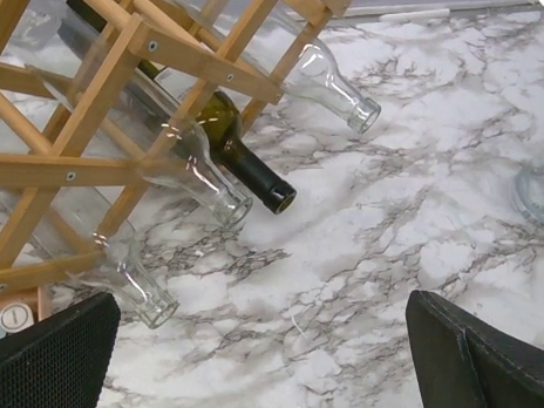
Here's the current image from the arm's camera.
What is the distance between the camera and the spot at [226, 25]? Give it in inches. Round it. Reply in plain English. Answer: The z-distance from the camera to the spot at [226, 25] is 20 in.
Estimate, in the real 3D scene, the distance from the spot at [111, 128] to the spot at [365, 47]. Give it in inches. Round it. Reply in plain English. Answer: A straight line from the spot at [111, 128] to the spot at [365, 47] would be 17 in long.
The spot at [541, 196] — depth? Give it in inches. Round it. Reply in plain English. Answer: From where the picture was taken, the spot at [541, 196] is about 23 in away.
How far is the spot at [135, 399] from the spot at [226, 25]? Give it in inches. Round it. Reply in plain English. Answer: The real-world distance between the spot at [135, 399] and the spot at [226, 25] is approximately 14 in.
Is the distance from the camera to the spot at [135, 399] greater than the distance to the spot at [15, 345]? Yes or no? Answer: Yes.
